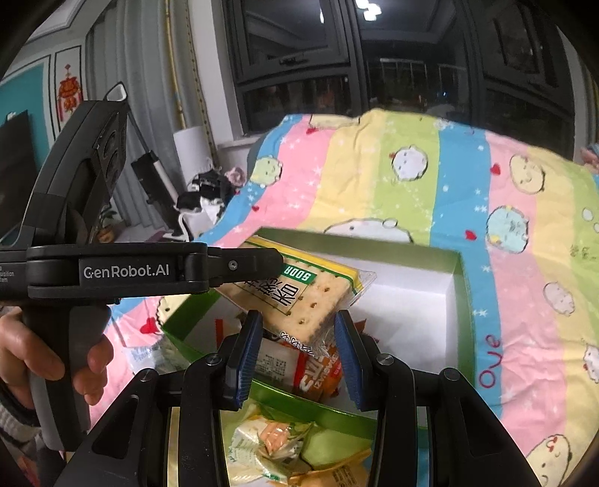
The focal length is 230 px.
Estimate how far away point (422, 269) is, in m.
0.251
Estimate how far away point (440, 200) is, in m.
0.373
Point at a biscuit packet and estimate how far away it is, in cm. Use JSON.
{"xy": [298, 305], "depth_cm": 11.9}
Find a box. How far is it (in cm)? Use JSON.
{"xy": [414, 308], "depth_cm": 25.1}
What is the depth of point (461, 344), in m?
0.152
